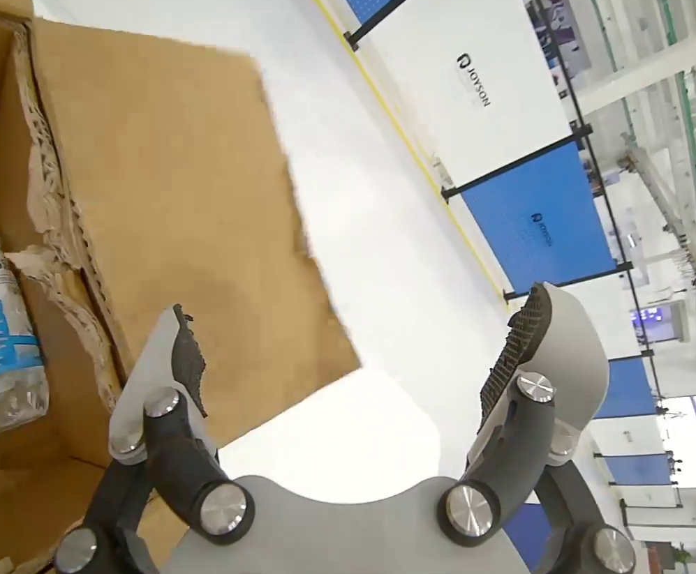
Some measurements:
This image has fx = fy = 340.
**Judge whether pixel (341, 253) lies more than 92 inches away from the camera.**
no

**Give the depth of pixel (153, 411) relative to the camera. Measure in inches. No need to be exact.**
3 inches

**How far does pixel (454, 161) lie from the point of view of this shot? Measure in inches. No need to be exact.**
104 inches

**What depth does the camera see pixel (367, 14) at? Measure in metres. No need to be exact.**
2.14 metres

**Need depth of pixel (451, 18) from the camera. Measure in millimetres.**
2005 millimetres

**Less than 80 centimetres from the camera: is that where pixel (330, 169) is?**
no

